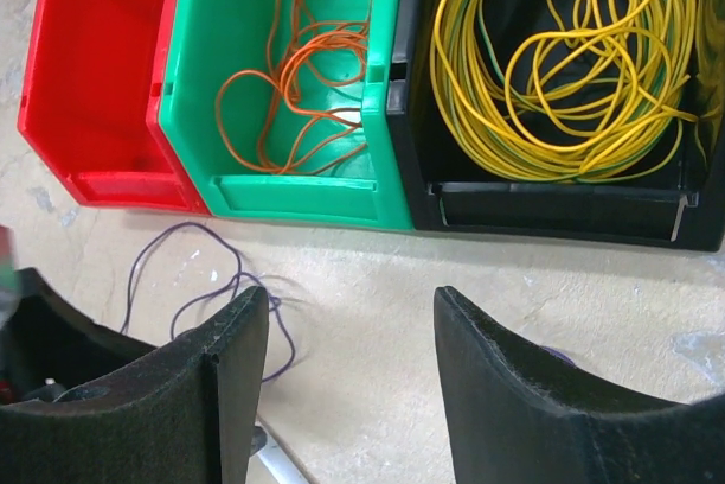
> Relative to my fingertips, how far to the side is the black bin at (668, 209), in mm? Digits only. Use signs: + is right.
116
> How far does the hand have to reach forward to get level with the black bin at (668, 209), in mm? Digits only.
44
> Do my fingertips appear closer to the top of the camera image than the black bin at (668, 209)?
no
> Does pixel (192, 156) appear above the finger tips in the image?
yes
